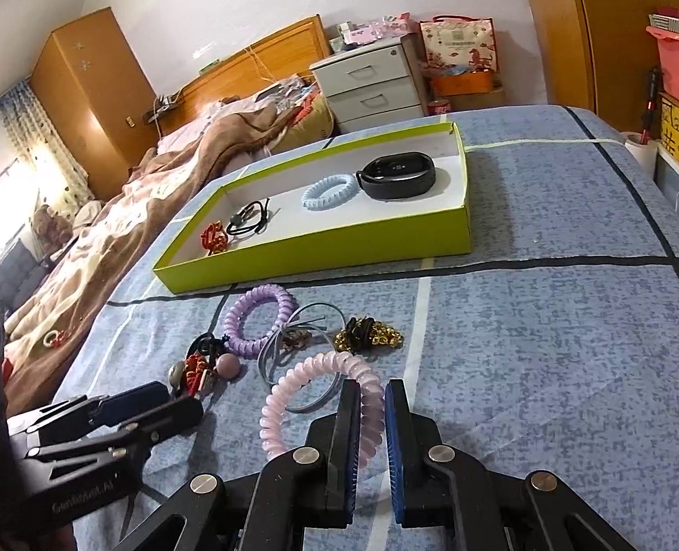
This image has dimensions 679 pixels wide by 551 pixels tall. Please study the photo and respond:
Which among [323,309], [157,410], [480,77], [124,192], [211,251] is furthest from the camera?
[124,192]

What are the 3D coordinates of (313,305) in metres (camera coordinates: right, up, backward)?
(-0.016, -0.019, -0.204)

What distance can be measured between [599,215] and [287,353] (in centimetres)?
21.5

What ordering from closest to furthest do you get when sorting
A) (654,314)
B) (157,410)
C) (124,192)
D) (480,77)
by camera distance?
1. (654,314)
2. (157,410)
3. (480,77)
4. (124,192)

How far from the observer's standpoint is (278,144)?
1.093 metres

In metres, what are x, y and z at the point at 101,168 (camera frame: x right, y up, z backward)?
(-1.840, 0.866, -1.967)

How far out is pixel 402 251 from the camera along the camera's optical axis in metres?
0.196

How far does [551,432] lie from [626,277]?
0.313ft

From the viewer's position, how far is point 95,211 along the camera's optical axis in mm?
2022

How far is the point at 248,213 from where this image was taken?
13.53 inches

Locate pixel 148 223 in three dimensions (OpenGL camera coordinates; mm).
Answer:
(-475, 138, -721)

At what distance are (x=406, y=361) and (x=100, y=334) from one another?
35.6 centimetres

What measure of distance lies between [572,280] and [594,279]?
13 millimetres

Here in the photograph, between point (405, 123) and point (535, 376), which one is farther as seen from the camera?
point (405, 123)

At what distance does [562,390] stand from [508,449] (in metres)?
0.034

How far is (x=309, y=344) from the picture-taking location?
0.598 feet

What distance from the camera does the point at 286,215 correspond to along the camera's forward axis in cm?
30.7

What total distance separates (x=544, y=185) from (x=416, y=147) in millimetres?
126

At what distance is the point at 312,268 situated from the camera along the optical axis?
22.4 cm

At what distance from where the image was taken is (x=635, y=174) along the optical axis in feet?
0.568

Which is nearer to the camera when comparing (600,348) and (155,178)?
(600,348)

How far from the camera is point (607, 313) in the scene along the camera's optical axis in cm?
11.8
